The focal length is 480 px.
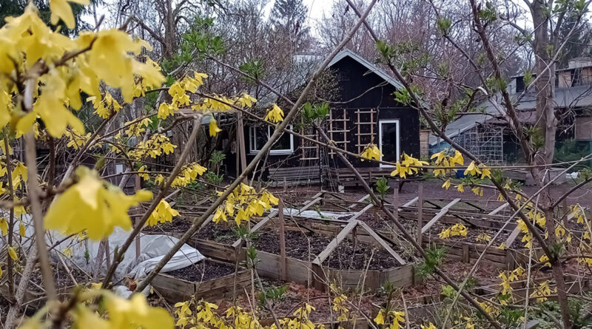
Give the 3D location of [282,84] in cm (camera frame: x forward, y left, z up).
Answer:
(1442, 41, 238)

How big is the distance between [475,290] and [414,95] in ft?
9.19

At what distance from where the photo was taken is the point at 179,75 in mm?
3262

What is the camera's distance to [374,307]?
371 cm

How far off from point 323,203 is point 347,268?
13.1 feet

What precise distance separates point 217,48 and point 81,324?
2.41 meters

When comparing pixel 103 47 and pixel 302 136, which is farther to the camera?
pixel 302 136

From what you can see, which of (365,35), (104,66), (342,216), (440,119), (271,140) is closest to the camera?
(104,66)

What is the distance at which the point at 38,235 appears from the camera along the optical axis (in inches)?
19.8

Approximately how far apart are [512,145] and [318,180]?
9.79 m

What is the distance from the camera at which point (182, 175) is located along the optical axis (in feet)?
9.28

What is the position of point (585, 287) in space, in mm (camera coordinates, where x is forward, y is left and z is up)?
(4934, -2953, -1260)

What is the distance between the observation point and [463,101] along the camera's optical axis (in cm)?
315

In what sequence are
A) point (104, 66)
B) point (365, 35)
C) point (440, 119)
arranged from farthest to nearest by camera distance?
point (365, 35) → point (440, 119) → point (104, 66)

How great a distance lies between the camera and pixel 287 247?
22.3ft

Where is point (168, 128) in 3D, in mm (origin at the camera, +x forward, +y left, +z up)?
(1851, 488, 139)

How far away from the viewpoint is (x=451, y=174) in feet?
13.3

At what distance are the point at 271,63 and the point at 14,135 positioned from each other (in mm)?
13518

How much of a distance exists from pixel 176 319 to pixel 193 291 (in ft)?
4.36

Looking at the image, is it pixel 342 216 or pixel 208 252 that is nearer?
pixel 208 252

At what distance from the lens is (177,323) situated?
9.66 ft

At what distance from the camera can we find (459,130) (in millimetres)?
20750

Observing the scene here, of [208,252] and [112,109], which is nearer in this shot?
[112,109]
